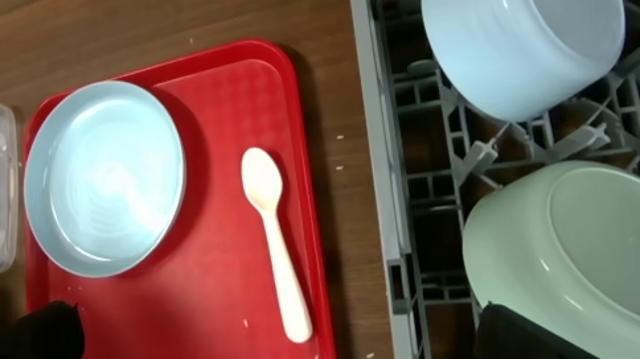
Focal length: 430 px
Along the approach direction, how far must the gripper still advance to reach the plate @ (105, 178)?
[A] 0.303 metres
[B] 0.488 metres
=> [A]
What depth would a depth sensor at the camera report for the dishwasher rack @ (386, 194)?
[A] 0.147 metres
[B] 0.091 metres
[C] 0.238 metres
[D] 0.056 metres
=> [C]
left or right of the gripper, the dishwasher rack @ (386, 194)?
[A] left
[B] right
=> [B]
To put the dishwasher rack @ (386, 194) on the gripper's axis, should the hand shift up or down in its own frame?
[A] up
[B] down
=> [B]
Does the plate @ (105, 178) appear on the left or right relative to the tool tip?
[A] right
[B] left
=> [B]
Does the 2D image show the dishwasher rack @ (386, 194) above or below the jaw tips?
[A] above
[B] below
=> [A]
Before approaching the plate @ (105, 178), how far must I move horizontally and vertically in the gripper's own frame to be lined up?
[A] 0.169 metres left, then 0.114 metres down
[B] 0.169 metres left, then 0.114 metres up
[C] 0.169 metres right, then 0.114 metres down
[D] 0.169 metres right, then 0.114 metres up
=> [A]
